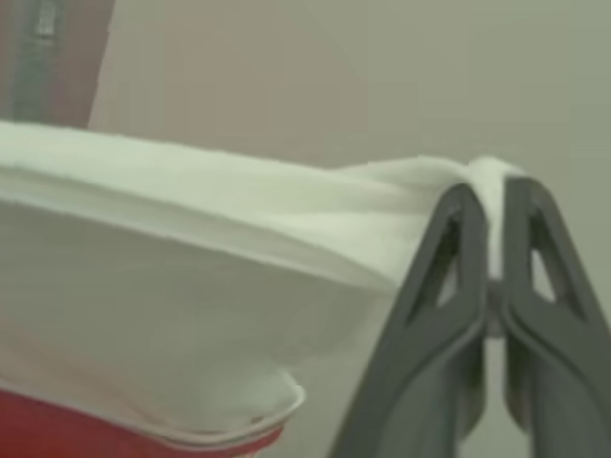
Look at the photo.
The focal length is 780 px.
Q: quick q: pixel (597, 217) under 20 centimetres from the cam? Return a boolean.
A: False
